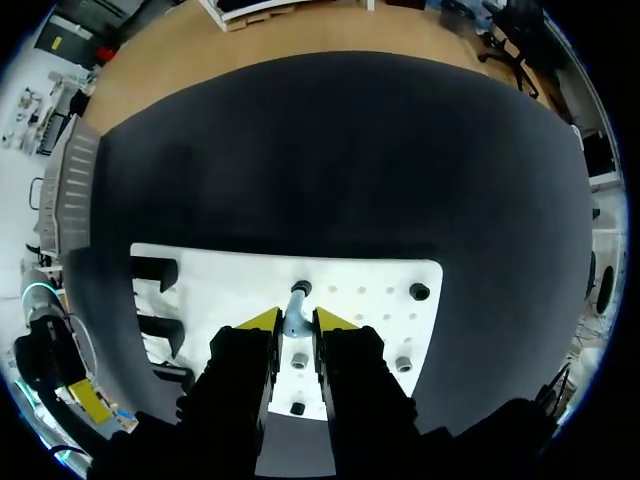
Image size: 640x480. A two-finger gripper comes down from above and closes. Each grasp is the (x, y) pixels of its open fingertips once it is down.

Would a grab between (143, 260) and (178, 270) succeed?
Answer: No

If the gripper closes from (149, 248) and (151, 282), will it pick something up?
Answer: Yes

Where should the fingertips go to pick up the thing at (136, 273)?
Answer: [[150, 238], [170, 292]]

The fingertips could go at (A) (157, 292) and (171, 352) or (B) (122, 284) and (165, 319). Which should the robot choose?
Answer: A

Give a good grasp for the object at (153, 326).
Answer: [[143, 304], [200, 348]]

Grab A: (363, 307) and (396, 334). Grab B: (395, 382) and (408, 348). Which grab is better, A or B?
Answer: B

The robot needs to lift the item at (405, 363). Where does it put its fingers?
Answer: [[390, 356], [411, 373]]

